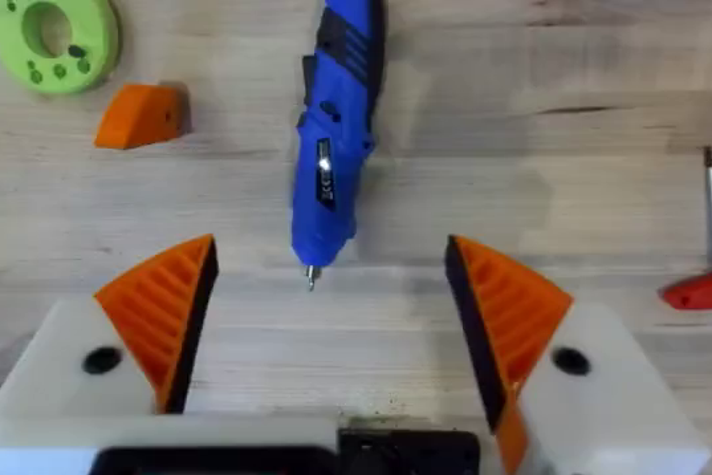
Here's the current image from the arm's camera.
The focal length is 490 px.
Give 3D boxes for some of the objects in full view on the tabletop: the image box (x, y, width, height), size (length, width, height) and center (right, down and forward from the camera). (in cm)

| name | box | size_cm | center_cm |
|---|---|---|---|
| orange plastic part | [94, 84, 93, 66] | [3.8, 2.7, 8.7] | [-14.3, -8.5, 32.5] |

